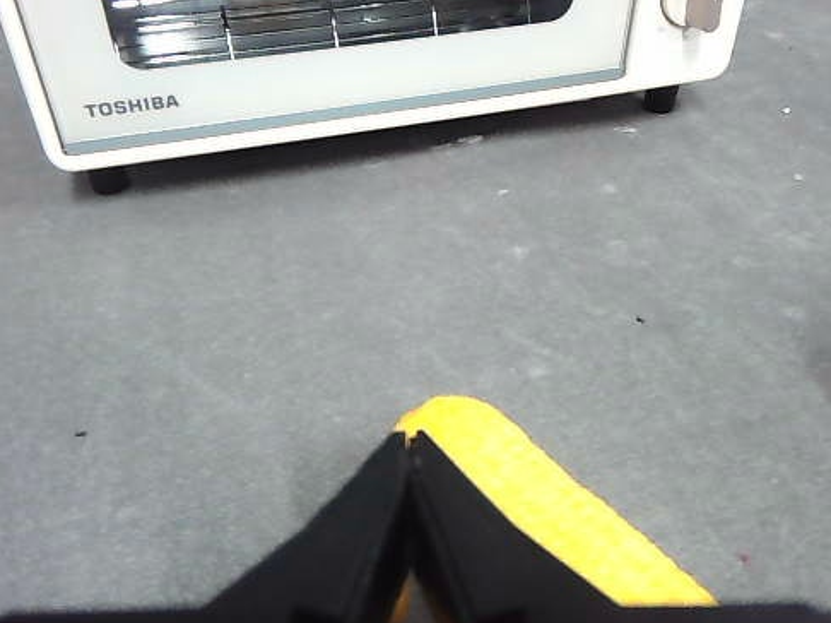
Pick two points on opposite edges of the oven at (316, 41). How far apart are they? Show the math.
Real size ≈ 35.8 cm
Endpoints: (7, 41), (734, 41)
Size in pixels = 734 - 7 = 727 px
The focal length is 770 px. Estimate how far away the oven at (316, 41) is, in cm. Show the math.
Depth = focal length · real size / size in pixels = 770 · 35.8 / 727 = 37.9 cm
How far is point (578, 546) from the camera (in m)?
0.172
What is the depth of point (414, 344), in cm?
30.8
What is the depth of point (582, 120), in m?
0.459
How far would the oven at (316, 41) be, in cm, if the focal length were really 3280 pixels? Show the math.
Depth = focal length · real size / size in pixels = 3280 · 35.8 / 727 = 161.5 cm
